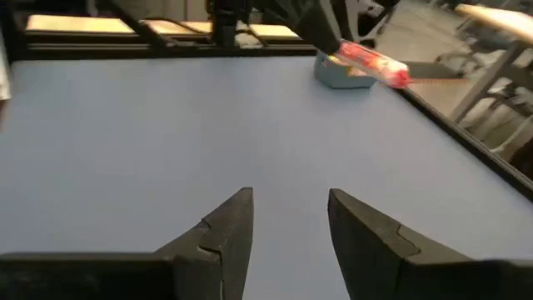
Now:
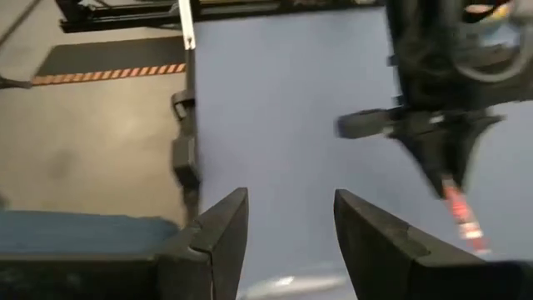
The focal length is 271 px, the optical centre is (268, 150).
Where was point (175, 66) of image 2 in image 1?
hidden
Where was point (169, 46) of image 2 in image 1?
hidden
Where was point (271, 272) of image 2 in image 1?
out of view
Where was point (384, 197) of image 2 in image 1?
out of view
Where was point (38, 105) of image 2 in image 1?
out of view
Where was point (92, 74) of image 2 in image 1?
out of view
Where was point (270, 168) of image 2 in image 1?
out of view
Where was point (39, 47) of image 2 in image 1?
out of view
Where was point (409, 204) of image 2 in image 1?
out of view
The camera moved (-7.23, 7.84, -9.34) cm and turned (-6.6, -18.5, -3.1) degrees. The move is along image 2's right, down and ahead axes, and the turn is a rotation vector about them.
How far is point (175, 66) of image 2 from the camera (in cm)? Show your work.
In image 1: hidden, so can't triangulate
Depth by eye ≈ 183.1 cm
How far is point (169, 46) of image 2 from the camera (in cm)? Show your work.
In image 1: hidden, so can't triangulate
Depth by eye ≈ 197.7 cm
